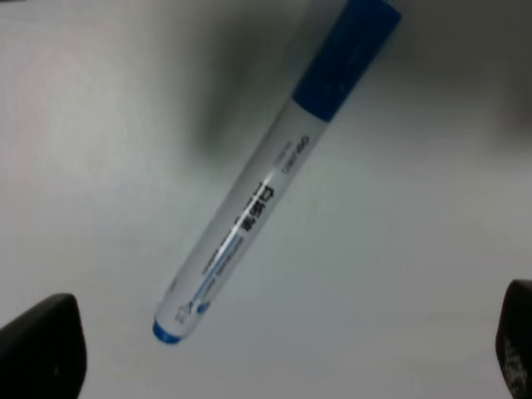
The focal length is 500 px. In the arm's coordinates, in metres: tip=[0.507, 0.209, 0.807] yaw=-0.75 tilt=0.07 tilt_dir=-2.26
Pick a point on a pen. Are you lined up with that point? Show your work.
Pen: pixel (258, 190)
Spot straight below the gripper: (278, 213)
Offset right in the picture ≈ -0.007 m
Offset up in the picture ≈ 0.010 m
Picture right, in the arm's axes = (cos(yaw), sin(yaw)) = (cos(-0.75), sin(-0.75)) = (0.732, -0.682)
Picture up, in the arm's axes = (-sin(yaw), cos(yaw)) = (0.682, 0.732)
Move = offset right × picture right + offset up × picture up = -0.007 × (0.732, -0.682) + 0.010 × (0.682, 0.732) = (0.002, 0.012) m
Target = tip + move = (0.507, 0.209) + (0.002, 0.012) = (0.509, 0.221) m
Distance to move = √(0.002² + 0.012²) = 0.012 m
Lined up (within 0.02 m)? 0.012 < 0.02, so yes
